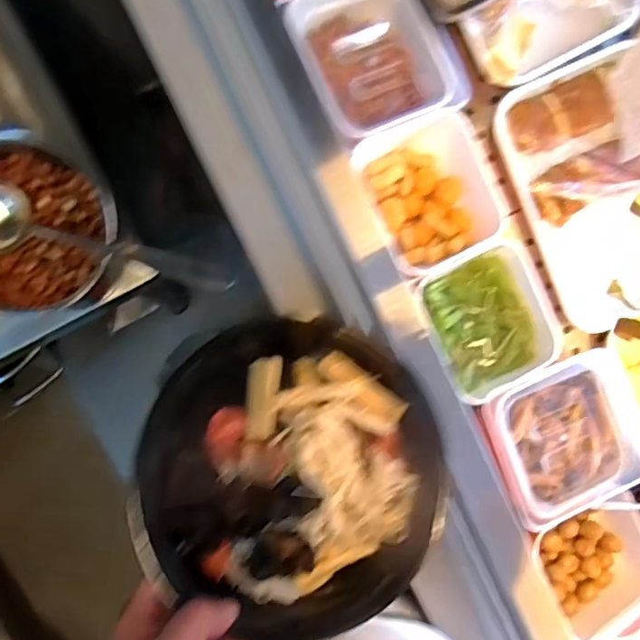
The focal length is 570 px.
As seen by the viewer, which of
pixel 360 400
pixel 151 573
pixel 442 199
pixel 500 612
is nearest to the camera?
pixel 151 573

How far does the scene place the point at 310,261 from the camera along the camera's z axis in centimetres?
52.3

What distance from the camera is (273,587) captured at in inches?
16.08

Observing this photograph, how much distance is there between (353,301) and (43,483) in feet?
4.20

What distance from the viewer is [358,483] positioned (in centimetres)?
42.2

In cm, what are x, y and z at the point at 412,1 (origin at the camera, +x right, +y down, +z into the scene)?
(9.9, -33.3, 68.2)

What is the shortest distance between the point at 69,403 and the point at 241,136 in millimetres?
1152

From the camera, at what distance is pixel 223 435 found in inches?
16.28

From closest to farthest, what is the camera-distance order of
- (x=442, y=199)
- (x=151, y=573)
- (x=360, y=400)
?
(x=151, y=573), (x=360, y=400), (x=442, y=199)

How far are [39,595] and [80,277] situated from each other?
1.25 m

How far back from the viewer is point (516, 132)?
2.456ft

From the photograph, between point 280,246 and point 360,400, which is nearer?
point 360,400

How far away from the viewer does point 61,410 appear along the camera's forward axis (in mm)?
1450

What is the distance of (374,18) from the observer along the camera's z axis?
2.249 feet

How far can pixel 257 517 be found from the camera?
40.5cm

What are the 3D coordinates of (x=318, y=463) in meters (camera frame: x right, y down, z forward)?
(-0.002, 0.109, 0.415)

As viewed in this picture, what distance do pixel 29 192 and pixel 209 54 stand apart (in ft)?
0.69

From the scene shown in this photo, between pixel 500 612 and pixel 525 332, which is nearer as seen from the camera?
pixel 500 612

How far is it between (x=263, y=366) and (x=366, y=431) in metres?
0.10

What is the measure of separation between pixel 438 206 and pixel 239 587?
49.0cm

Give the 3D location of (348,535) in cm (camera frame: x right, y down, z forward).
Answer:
(2.2, 16.7, 41.7)

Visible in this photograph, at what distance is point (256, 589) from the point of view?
0.40m

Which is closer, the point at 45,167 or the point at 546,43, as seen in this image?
the point at 45,167
